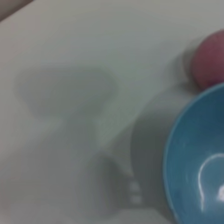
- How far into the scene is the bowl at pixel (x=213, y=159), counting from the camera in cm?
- about 28.7 centimetres
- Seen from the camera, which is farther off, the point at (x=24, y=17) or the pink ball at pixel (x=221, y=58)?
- the point at (x=24, y=17)
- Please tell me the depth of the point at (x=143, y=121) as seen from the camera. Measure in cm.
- about 29.7 centimetres
